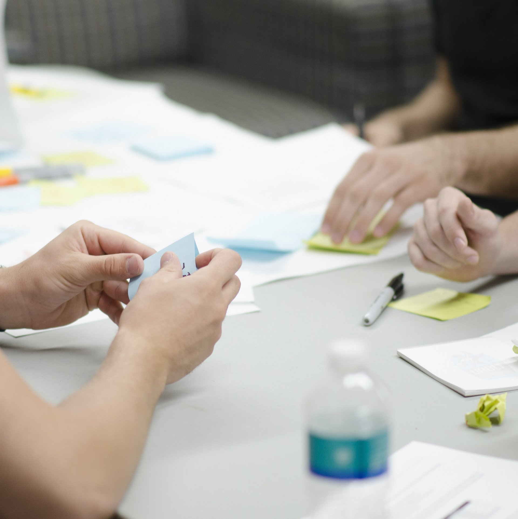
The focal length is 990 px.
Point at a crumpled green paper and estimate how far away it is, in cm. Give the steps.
Pixel: (487, 411)
Endpoints: (468, 426), (506, 397)
Span in pixels = √((506 − 468)² + (426 − 397)²) = 48 px
Physical span ≈ 3.8 cm
Depth = focal length × physical span ÷ span in pixels = 990 × 3.8 ÷ 48 = 78.4 cm
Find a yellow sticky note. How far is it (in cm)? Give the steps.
Pixel: (442, 304)
Endpoints: (388, 305), (490, 302)
Span in pixels = √((490 − 388)² + (305 − 302)²) = 102 px
Physical span ≈ 9.7 cm
Depth = focal length × physical span ÷ span in pixels = 990 × 9.7 ÷ 102 = 94.1 cm
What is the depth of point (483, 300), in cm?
95.6
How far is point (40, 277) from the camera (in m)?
0.864
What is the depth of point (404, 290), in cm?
98.0
